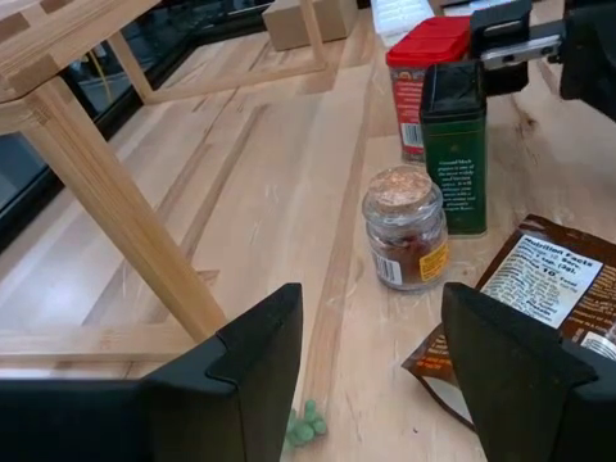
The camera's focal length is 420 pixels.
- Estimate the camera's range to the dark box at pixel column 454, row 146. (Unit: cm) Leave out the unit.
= 20.1
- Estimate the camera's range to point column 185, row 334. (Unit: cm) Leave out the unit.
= 23.4
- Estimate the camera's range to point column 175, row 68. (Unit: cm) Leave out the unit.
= 65.6
